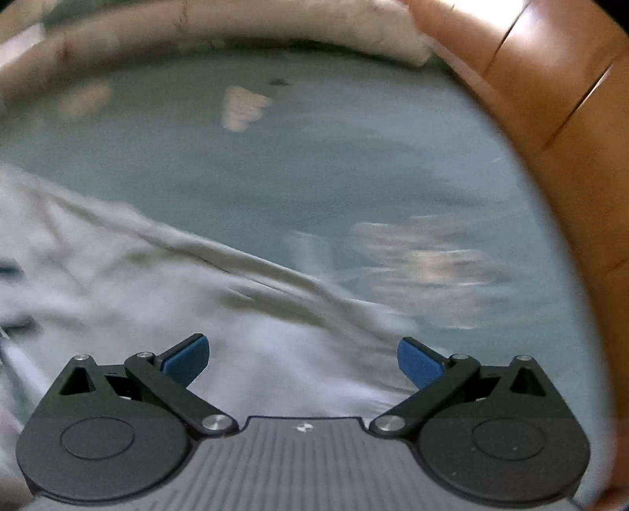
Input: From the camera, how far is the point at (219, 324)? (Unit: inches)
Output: Approximately 10.0 inches.
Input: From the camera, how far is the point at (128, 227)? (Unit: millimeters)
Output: Approximately 283 millimeters.
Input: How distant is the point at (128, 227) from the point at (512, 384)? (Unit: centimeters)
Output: Approximately 34.9 centimeters.
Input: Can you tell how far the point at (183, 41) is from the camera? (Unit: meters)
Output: Approximately 0.454 meters.
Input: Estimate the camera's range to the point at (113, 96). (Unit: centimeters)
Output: Approximately 40.3 centimeters.
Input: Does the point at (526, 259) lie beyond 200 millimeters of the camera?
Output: Yes.
